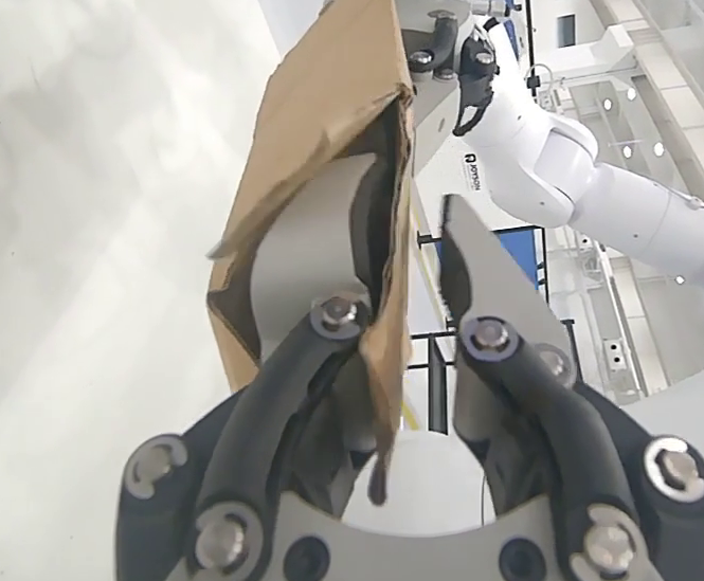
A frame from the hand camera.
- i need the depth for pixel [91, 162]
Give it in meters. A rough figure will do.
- 0.32 meters
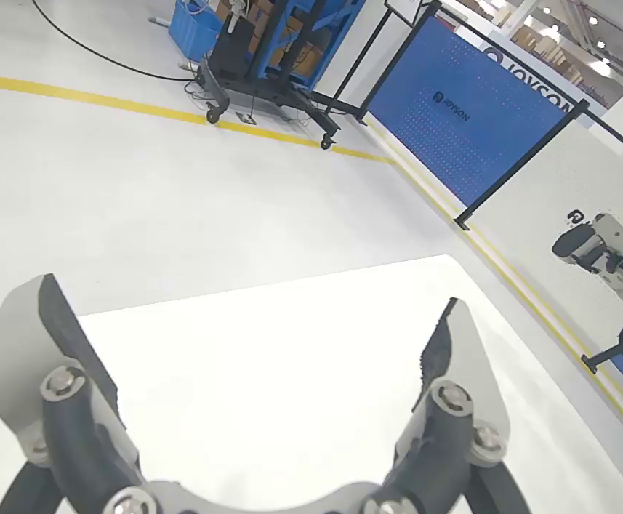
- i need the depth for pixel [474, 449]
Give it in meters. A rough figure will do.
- 0.08 meters
